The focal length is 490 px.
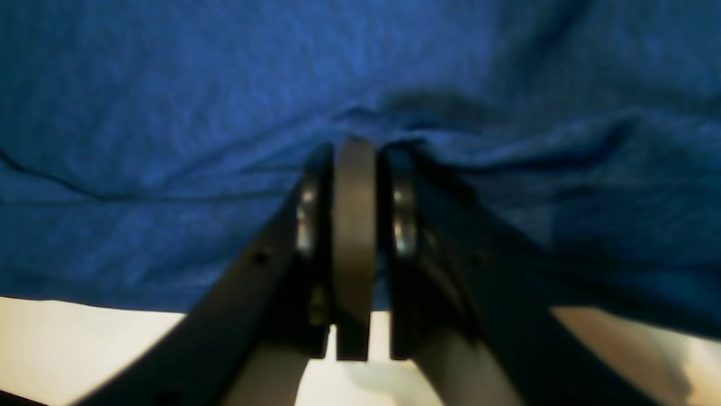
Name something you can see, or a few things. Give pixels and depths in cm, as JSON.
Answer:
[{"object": "t-shirt", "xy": [244, 14], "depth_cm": 19.1}]

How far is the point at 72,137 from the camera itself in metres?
0.26

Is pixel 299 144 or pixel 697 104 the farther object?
pixel 299 144

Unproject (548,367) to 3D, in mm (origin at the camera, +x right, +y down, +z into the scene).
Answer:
(24, 21, 60)

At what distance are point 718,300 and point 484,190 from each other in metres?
0.07

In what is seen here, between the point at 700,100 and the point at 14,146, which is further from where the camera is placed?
the point at 14,146

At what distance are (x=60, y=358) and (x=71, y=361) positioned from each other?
0.037 feet

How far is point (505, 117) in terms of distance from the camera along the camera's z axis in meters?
0.15

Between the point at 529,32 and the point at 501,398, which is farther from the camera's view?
the point at 529,32

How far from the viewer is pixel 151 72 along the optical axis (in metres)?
0.22

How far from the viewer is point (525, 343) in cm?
6.4

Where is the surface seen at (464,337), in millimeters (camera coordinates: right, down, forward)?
(16, 20, 73)

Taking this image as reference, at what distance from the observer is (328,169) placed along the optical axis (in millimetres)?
107

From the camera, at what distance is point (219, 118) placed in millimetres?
207

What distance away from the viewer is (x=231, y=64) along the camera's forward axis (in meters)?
0.20

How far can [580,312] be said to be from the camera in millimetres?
150

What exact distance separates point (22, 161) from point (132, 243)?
116 mm

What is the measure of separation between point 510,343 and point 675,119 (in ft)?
0.32
